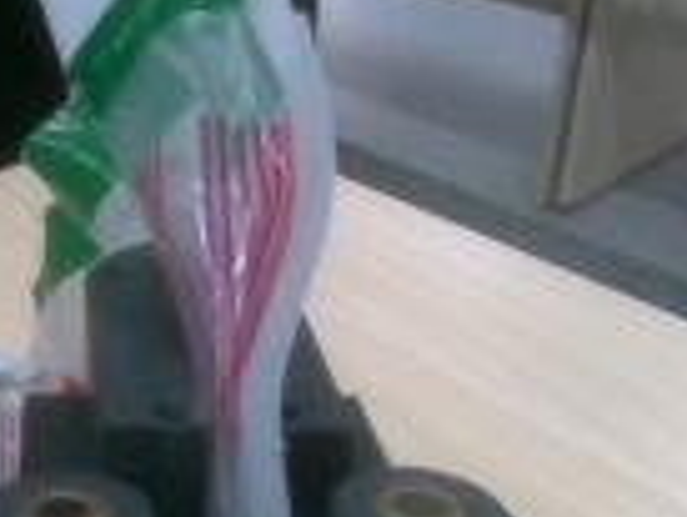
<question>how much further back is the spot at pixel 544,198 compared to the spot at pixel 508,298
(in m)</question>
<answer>Roughly 1.47 metres.</answer>
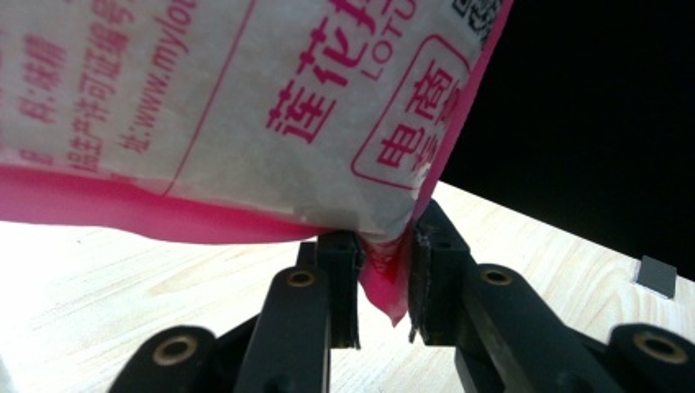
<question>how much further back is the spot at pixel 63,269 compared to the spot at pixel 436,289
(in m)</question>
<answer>Roughly 0.12 metres.</answer>
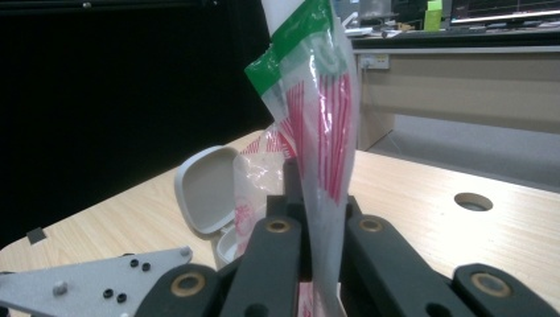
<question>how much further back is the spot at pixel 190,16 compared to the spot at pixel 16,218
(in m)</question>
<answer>Roughly 0.20 metres.</answer>
